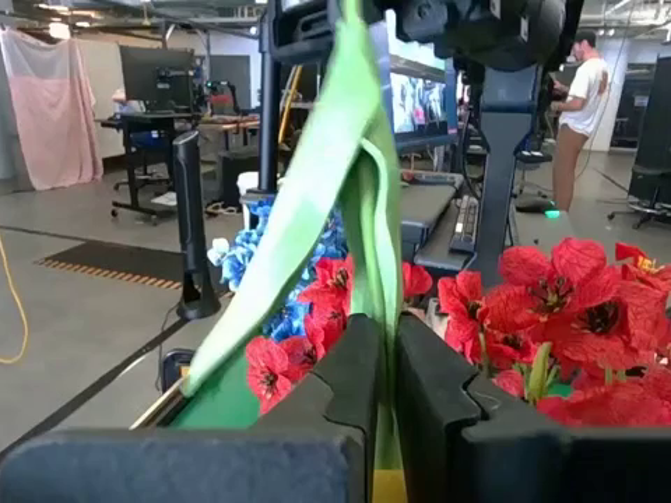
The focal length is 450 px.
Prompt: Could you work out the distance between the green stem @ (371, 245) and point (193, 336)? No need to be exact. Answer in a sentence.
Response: The direct distance between the green stem @ (371, 245) and point (193, 336) works out to 240cm.

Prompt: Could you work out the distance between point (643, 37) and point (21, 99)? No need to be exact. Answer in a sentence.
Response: The direct distance between point (643, 37) and point (21, 99) works out to 641cm.

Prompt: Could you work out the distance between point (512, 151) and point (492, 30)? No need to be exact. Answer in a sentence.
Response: The direct distance between point (512, 151) and point (492, 30) works out to 37cm.

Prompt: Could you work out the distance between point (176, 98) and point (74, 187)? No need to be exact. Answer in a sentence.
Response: The direct distance between point (176, 98) and point (74, 187) works out to 224cm.

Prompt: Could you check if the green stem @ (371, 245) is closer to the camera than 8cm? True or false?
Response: false

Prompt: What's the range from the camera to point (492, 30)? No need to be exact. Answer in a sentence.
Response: Point (492, 30) sits 21cm from the camera.

